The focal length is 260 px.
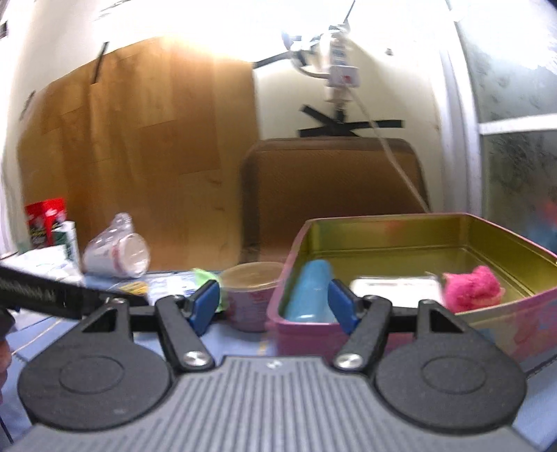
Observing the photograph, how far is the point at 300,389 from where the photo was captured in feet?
0.151

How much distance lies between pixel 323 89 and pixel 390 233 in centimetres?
31.8

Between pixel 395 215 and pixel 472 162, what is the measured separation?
0.835 feet

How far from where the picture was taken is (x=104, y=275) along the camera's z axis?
18.09 inches

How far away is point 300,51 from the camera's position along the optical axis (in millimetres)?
466

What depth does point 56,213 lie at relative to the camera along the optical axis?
18.19 inches

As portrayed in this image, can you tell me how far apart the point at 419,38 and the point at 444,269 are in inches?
21.60

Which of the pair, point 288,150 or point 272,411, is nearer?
point 272,411

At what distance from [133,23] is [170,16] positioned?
114 mm

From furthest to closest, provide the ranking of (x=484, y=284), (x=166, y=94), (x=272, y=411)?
(x=166, y=94) → (x=484, y=284) → (x=272, y=411)

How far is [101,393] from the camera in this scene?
0.037 m

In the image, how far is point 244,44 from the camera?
0.466 metres

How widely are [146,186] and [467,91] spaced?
29.85 inches

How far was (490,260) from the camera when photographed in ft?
0.955

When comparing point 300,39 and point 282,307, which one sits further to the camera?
point 300,39

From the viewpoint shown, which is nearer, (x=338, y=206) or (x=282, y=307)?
(x=282, y=307)

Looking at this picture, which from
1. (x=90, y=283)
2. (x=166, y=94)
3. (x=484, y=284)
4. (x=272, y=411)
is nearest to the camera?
(x=272, y=411)

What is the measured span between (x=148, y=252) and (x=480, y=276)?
1.941 feet

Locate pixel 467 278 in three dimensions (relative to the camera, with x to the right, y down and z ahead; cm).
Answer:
(21.0, 6.3, 21.4)

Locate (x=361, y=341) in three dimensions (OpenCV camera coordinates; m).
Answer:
(0.025, 0.033, 0.063)

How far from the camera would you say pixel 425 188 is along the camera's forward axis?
0.475 metres

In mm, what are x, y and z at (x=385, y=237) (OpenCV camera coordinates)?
(204, 31, 429)

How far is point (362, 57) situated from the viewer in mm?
470
